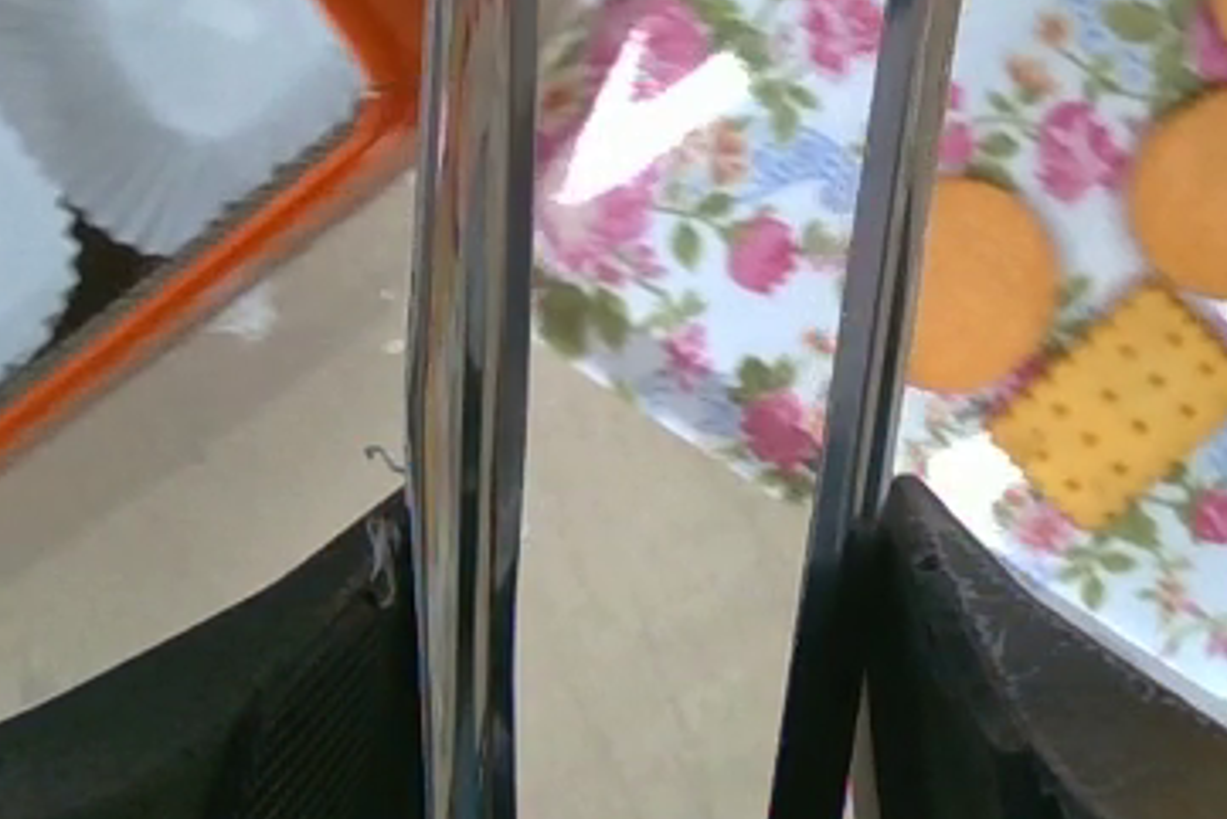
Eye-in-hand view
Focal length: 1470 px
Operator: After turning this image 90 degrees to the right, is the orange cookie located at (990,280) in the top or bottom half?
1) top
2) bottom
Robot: 2)
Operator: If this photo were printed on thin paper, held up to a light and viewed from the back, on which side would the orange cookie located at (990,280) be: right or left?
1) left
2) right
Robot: 1)
